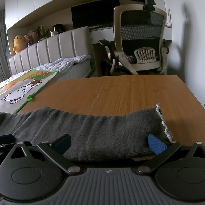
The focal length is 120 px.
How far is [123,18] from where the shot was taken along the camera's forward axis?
0.629 m

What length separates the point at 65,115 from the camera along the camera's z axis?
0.814 feet

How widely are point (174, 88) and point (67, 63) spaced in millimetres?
735

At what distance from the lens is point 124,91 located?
0.321 meters

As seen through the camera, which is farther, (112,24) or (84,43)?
(112,24)

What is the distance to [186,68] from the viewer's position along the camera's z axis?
2.735 feet

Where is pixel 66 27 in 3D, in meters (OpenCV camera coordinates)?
(-0.577, -1.194, 1.538)

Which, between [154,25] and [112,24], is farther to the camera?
[112,24]

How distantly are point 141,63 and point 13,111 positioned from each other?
0.844 m

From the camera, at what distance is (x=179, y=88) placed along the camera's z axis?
0.290 metres

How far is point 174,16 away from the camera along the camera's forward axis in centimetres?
79.0

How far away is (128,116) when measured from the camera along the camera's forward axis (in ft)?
0.643

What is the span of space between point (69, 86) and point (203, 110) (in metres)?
0.424

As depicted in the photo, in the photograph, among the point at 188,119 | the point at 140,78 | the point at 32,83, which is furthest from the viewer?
the point at 32,83

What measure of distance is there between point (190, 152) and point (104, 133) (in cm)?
14.4

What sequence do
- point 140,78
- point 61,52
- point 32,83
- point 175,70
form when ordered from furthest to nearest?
point 61,52, point 175,70, point 32,83, point 140,78

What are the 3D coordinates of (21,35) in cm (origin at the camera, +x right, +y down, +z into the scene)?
(-150.5, -125.1, 151.1)

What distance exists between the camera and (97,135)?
0.188m

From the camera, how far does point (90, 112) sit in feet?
0.869

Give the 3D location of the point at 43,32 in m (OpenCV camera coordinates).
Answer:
(-0.932, -1.106, 1.433)

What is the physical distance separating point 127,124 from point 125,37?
765 mm

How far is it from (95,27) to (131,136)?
1.606 m

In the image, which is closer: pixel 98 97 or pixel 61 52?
pixel 98 97
